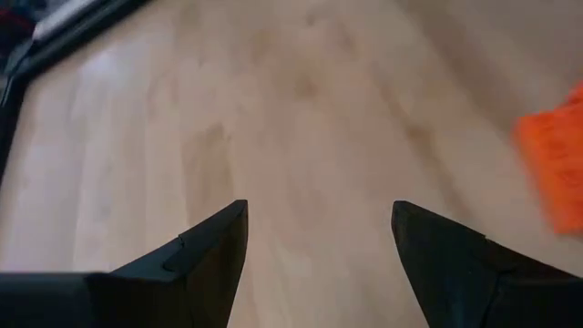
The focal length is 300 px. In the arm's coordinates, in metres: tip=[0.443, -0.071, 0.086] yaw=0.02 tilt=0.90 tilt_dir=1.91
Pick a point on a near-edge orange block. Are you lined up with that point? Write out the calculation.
Near-edge orange block: at (549, 131)
Where the gripper would land, going straight down: (365, 260)
Error right in the image ≈ 0.107 m
Error up in the image ≈ 0.054 m
Image right, in the arm's axes = (cos(yaw), sin(yaw)) = (cos(0.02), sin(0.02)) = (1.000, 0.020)
Image up, in the arm's axes = (-sin(yaw), cos(yaw)) = (-0.020, 1.000)
Move = error right × image right + error up × image up = 0.107 × (1.000, 0.020) + 0.054 × (-0.020, 1.000) = (0.106, 0.056) m
New position = tip + move = (0.443, -0.071) + (0.106, 0.056) = (0.549, -0.015) m
Distance to move = √(0.106² + 0.056²) = 0.120 m
Lined up (within 0.02 m)? 0.120 ≥ 0.02, so no
